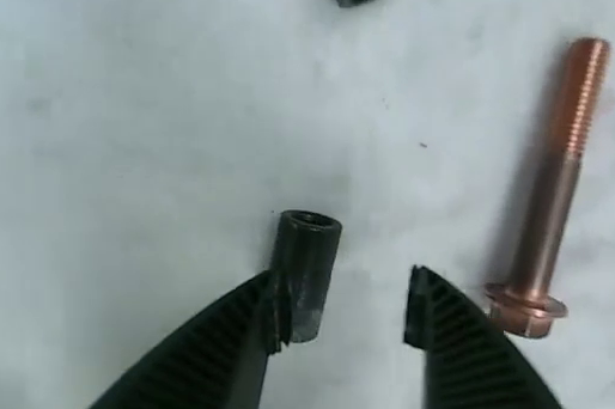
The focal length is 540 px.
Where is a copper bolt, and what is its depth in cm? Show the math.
Location: (553, 194)
Endpoints: (520, 335), (568, 46)
Span in the image = √((568 − 520)² + (335 − 46)²) = 293 px
Actual span ≈ 7.0 cm
Distance from the camera = focal length × actual span / span in the image = 540 × 7.0 / 293 = 12.9 cm
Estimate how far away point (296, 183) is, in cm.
15.2
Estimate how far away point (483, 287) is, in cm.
14.3
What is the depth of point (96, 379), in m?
0.18
